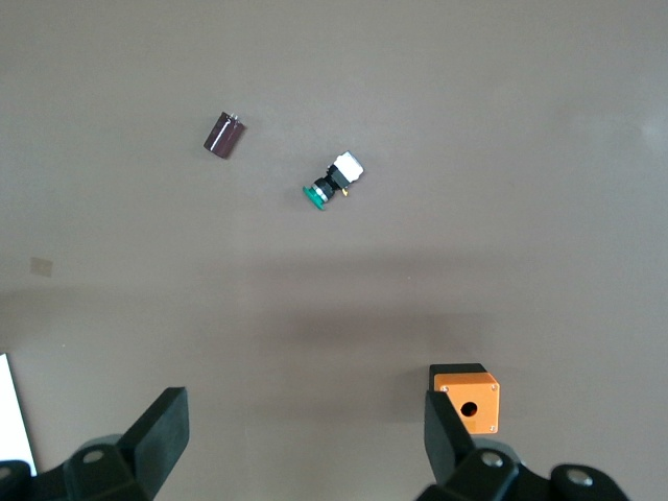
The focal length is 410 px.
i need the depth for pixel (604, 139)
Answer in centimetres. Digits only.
53.3
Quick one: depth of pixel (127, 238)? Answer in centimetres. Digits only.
55.0
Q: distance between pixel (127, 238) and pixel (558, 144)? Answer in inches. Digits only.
23.4
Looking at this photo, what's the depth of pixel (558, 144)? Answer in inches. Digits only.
21.0
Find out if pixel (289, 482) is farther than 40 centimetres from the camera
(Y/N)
Y
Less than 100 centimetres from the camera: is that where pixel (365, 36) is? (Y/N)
Y
